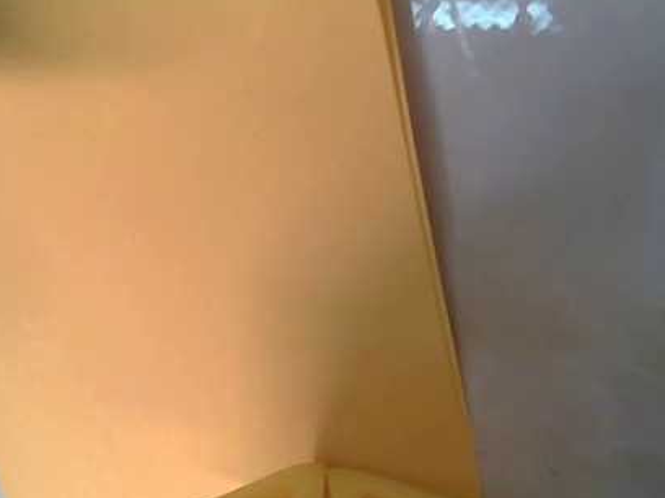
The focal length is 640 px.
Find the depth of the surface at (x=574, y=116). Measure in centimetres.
6.1 cm, roughly.
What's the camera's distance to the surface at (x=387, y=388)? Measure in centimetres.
Estimated at 7.8 cm.
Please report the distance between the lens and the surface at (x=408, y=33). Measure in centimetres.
That's 6.5 cm.
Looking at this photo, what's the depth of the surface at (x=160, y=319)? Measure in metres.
About 0.092 m.
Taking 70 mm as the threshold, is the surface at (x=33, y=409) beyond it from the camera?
yes
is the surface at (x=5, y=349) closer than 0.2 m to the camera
yes
